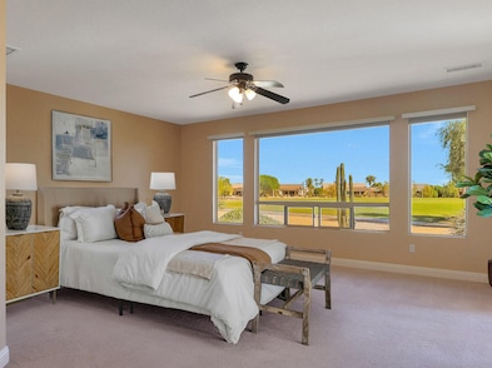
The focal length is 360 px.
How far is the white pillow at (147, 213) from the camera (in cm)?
459.0
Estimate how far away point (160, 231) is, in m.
4.375
